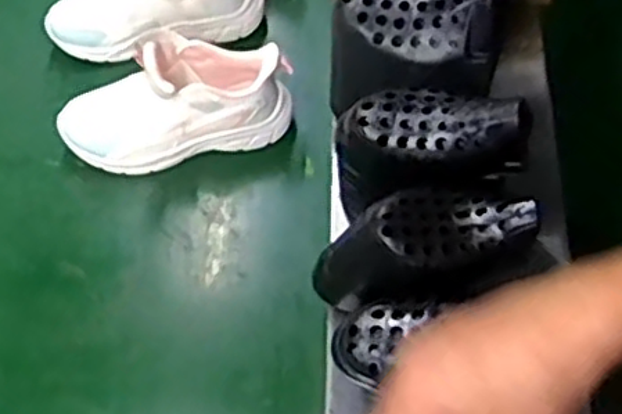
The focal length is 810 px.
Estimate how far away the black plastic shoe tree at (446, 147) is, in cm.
69.2
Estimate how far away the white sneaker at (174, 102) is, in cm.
88.0
